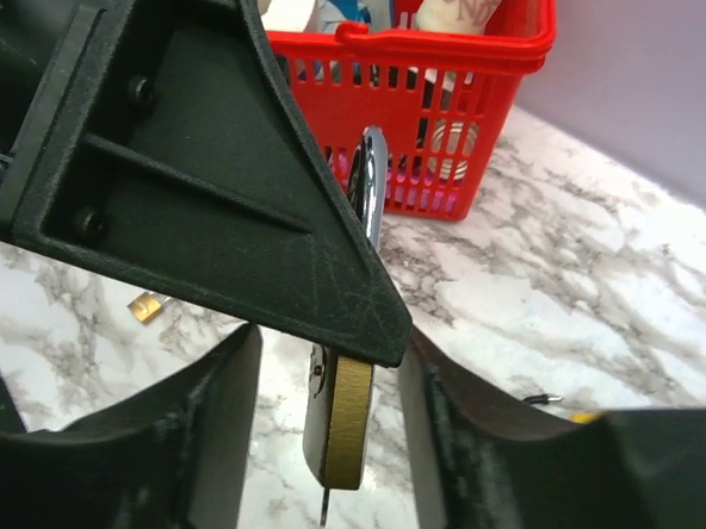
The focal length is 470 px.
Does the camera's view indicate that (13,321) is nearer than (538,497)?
No

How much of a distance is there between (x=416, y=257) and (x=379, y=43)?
243 millimetres

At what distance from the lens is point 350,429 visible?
4.32 inches

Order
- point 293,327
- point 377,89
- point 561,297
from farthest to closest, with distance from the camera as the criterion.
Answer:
1. point 561,297
2. point 377,89
3. point 293,327

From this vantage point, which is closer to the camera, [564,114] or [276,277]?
[276,277]

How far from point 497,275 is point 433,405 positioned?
17.58 inches

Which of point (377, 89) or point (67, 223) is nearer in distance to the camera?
point (67, 223)

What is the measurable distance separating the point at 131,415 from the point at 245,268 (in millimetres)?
38

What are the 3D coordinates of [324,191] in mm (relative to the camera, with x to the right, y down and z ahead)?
(-6, -17, 107)

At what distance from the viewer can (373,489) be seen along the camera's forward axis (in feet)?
1.285

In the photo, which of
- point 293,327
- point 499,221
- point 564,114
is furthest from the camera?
point 564,114

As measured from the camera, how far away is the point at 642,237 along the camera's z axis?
1.739 feet

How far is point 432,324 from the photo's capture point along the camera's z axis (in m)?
0.479

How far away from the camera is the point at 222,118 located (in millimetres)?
106

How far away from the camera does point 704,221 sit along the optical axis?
53.9 centimetres

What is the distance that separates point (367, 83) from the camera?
398 millimetres

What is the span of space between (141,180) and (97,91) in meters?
0.020

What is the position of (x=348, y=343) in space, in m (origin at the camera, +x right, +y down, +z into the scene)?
(-0.001, 0.018, 0.106)

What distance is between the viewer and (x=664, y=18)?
475 mm

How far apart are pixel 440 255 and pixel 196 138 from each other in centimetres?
44.5

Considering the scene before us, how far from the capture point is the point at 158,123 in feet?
0.344

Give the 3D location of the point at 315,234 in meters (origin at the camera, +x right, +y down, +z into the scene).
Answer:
(-0.009, -0.007, 0.107)

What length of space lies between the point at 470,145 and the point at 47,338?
0.487m
